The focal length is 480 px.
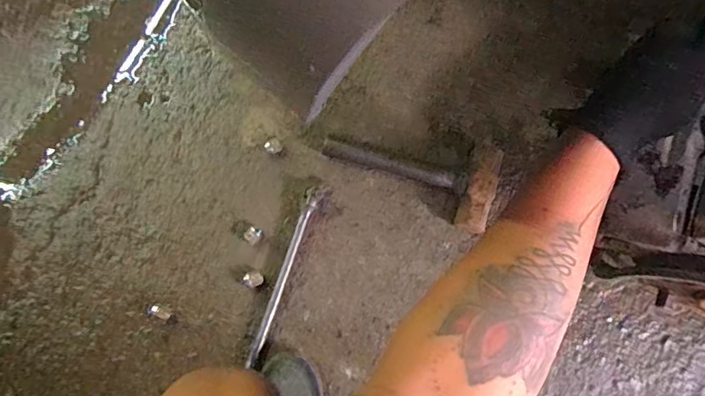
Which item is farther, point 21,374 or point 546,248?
point 21,374

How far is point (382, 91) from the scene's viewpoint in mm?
762

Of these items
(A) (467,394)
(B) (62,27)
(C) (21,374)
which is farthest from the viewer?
(B) (62,27)

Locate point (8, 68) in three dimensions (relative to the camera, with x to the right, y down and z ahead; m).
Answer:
(-0.539, -0.203, 0.751)

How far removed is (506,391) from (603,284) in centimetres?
51.8

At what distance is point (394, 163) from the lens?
737mm

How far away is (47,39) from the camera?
2.470 ft

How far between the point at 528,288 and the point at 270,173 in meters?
0.507

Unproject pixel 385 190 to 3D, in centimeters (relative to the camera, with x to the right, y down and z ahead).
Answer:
(5.1, -1.1, 73.1)

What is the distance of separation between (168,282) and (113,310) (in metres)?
0.083

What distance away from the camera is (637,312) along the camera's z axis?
70.6 centimetres

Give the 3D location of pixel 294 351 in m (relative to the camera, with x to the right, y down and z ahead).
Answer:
(-0.081, 0.213, 0.667)

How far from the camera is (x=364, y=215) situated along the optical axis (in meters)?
0.722

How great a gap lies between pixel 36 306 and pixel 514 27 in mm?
839

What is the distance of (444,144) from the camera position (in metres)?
0.746

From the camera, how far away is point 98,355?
670mm

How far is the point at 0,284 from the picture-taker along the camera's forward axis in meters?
0.684

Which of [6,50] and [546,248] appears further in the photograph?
[6,50]

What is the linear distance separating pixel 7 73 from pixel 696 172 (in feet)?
2.959

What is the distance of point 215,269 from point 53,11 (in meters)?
0.505

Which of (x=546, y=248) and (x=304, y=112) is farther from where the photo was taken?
(x=304, y=112)

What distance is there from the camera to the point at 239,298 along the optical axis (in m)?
0.691

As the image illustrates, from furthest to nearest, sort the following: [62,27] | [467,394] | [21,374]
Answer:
[62,27] > [21,374] > [467,394]
